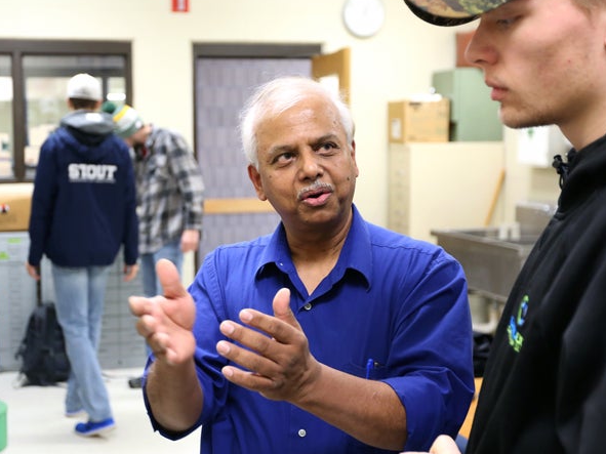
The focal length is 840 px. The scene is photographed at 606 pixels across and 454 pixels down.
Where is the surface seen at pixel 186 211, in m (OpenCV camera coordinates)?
(-0.69, -0.09, 4.93)

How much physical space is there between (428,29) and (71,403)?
383 cm

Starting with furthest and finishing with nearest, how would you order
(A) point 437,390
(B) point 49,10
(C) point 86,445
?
(B) point 49,10, (C) point 86,445, (A) point 437,390

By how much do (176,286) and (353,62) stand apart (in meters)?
5.30

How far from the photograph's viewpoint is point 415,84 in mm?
6431

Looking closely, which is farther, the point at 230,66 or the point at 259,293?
the point at 230,66

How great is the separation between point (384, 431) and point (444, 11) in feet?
2.20

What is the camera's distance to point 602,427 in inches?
29.1

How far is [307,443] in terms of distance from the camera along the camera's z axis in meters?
1.45

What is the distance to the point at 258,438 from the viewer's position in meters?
1.48

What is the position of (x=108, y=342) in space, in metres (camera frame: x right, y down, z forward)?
(-1.29, 0.77, 5.47)

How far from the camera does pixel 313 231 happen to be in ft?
5.06

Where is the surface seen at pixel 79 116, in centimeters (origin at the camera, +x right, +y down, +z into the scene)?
(-114, -56, 420)

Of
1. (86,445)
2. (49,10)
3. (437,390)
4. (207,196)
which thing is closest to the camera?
(437,390)

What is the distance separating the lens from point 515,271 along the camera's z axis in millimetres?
4865

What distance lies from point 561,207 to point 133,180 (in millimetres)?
3789

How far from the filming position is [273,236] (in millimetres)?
1591

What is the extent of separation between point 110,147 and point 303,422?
3.10 m

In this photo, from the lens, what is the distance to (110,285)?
215 inches

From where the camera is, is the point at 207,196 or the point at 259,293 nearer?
the point at 259,293

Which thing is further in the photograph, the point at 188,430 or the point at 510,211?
the point at 510,211

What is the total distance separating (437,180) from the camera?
20.0 feet

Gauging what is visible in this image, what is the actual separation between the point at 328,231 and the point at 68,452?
301cm
